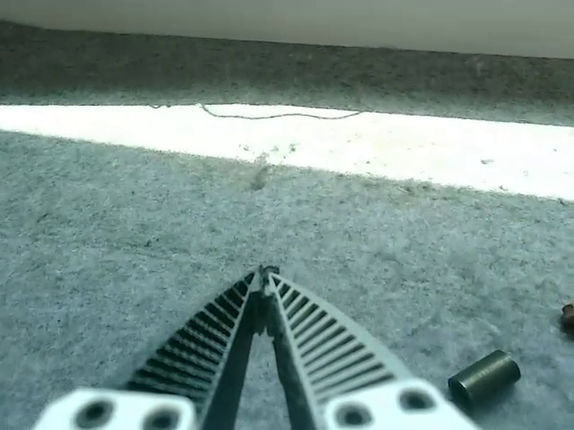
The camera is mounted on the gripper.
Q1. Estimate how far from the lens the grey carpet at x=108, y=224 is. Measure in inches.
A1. The depth is 12 in.

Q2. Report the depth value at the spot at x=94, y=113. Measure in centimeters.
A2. Approximately 39 cm.

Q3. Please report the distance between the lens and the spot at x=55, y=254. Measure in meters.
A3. About 0.28 m from the camera.

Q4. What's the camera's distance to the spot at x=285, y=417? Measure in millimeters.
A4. Roughly 214 mm from the viewpoint.

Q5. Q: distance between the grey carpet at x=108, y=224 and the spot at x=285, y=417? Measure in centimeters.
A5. approx 19 cm

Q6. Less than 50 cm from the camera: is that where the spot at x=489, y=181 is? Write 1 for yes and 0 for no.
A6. 1

